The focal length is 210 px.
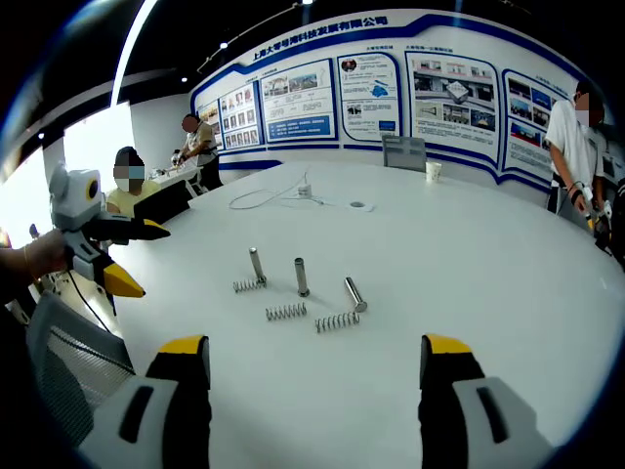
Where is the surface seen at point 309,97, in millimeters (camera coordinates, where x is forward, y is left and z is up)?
(2073, 87, 1778)

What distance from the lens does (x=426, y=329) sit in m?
0.207

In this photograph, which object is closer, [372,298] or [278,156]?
[372,298]

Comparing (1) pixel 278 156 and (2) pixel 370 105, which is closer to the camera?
(2) pixel 370 105

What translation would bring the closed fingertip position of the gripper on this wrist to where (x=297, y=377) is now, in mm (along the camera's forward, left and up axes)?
(50, 23, -76)

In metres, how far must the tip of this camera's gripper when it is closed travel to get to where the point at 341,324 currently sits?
0.115

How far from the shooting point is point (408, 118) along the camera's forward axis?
1.649 m

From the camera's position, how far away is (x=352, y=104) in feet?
6.161

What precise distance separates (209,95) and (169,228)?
4.017 m

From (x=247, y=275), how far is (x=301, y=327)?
142 mm

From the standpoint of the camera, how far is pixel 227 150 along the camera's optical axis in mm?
3359

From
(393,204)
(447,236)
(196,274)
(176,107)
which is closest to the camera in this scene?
(196,274)

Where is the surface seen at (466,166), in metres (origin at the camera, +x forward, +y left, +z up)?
(1.559, -1.511, 0.757)

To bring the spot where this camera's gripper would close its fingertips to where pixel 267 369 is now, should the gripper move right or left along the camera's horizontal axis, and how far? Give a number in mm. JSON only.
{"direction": "left", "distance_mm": 56}

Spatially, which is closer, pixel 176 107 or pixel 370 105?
pixel 370 105

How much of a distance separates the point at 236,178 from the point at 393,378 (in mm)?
4038

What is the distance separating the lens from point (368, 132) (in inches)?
77.73

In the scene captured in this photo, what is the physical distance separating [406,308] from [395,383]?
10.7cm

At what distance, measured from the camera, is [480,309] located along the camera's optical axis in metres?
0.212

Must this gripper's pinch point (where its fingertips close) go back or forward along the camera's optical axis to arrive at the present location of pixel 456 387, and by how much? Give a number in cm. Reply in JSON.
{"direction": "back", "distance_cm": 7.2}

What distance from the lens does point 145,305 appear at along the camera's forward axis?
0.255m

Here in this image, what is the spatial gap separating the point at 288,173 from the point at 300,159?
1.882 meters

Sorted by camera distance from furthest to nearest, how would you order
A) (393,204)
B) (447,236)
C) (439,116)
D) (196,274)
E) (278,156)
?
(278,156), (439,116), (393,204), (447,236), (196,274)

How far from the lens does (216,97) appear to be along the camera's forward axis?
2.801 meters

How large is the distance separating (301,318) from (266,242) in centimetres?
20.6

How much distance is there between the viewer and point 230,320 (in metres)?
0.241

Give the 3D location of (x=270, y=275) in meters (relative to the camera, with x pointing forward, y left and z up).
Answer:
(0.322, 0.073, -0.053)
